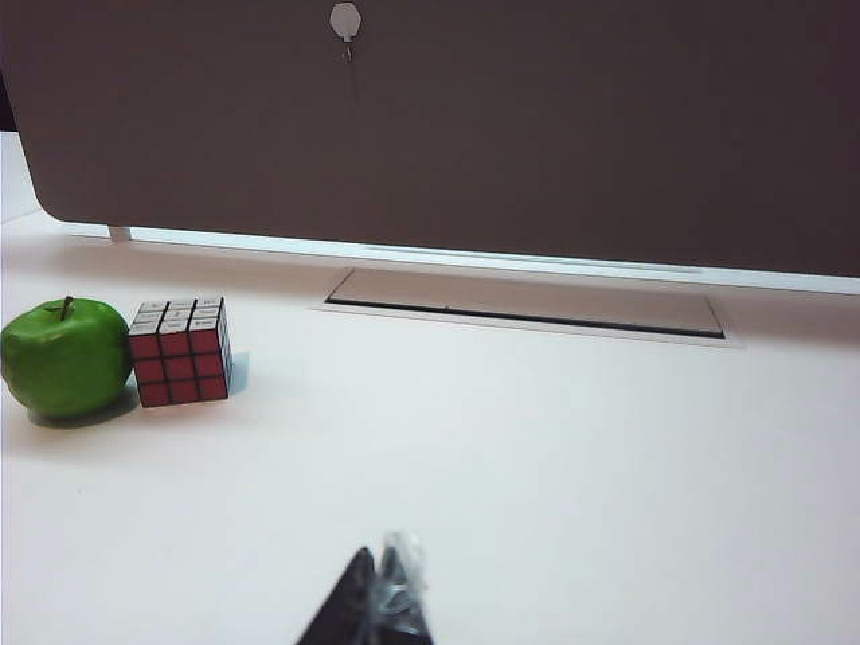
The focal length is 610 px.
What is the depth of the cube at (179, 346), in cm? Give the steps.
Physical size ≈ 7.5 cm
Endpoints: (174, 301), (186, 402)
Apparent size = √((186 − 174)² + (402 − 301)²) = 102 px
Depth = focal length × physical size / apparent size = 610 × 7.5 / 102 = 44.9 cm
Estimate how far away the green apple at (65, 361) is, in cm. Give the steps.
Physical size ≈ 8.0 cm
Endpoints: (59, 299), (71, 417)
Apparent size = √((71 − 59)² + (417 − 299)²) = 119 px
Depth = focal length × physical size / apparent size = 610 × 8.0 / 119 = 41.0 cm
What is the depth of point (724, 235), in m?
0.617
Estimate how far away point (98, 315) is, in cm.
40.9
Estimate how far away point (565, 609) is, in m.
0.285
